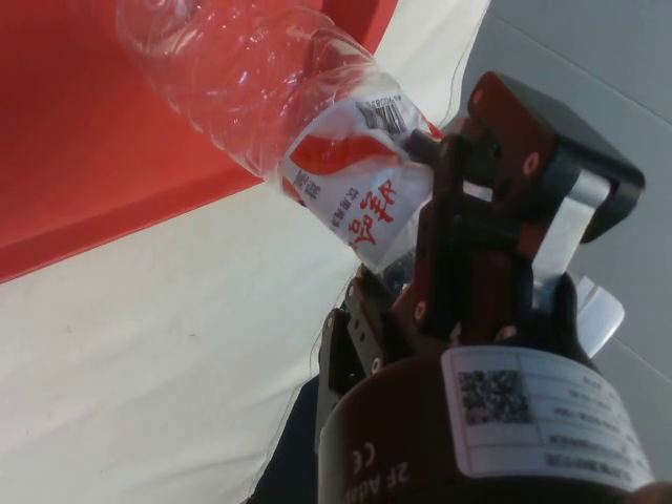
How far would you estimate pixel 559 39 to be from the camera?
972 millimetres

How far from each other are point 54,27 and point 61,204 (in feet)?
0.310

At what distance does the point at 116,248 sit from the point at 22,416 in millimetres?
136

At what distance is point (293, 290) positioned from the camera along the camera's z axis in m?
0.650

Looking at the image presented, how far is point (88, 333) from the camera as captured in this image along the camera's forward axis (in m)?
0.415

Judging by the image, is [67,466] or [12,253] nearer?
[12,253]

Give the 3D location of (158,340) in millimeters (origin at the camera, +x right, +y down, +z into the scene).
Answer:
(-139, 59, 494)

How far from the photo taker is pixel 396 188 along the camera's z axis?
0.201 metres

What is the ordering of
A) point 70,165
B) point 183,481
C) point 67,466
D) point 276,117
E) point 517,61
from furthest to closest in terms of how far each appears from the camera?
point 517,61, point 183,481, point 67,466, point 70,165, point 276,117

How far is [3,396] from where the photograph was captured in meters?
0.388

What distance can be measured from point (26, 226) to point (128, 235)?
0.075 meters

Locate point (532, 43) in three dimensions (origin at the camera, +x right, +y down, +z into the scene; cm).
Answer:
(30.5, -34.5, 100.8)

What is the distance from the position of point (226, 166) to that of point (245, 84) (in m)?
0.175

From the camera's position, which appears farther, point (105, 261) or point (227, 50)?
point (105, 261)

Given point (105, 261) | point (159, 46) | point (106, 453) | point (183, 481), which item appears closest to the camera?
point (159, 46)

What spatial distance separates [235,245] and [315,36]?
0.281 m

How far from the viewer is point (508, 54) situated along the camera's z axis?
104.4 centimetres

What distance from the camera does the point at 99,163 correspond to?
32.0 centimetres

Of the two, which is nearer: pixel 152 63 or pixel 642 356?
pixel 152 63

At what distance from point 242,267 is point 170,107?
8.29 inches

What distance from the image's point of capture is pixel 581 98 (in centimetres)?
98.7

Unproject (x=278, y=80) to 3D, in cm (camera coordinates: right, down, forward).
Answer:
(-2.1, -6.5, 22.8)

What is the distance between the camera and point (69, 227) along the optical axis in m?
0.331
